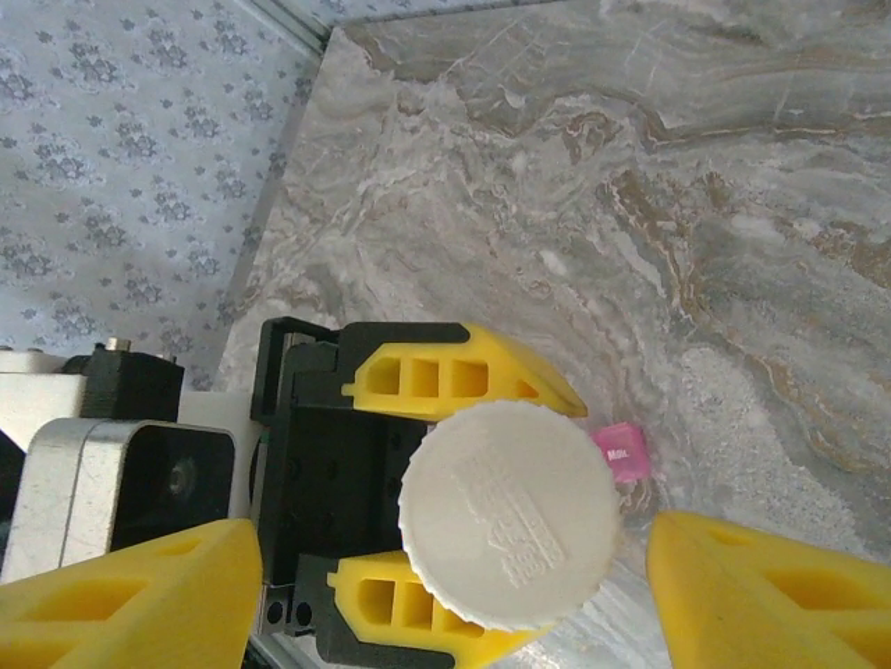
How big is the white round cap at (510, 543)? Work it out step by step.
True size ≈ 4.0 cm
Edge pixels: (503, 401), (515, 629)
Size in pixels = √((515 - 503)² + (629 - 401)²) = 228 px
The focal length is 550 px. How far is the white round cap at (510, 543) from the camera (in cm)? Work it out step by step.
Distance = focal length · true size / size in pixels = 550 · 4.0 / 228 = 9.6 cm
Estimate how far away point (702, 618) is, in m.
0.075
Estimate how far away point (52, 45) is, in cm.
57.0
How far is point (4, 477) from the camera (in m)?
0.118
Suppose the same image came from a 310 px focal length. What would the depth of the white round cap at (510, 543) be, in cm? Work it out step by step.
Distance = focal length · true size / size in pixels = 310 · 4.0 / 228 = 5.4 cm
